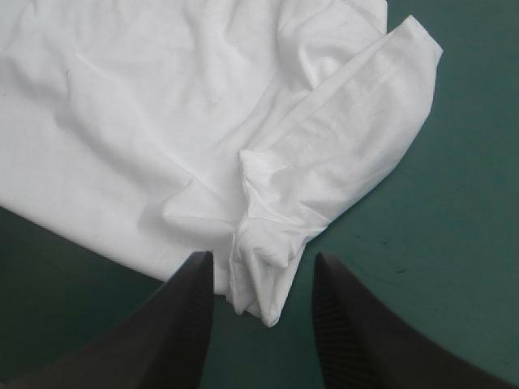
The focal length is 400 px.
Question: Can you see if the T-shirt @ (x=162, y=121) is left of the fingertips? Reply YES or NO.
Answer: YES.

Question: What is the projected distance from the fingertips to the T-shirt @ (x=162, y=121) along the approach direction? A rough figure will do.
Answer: 25 cm.

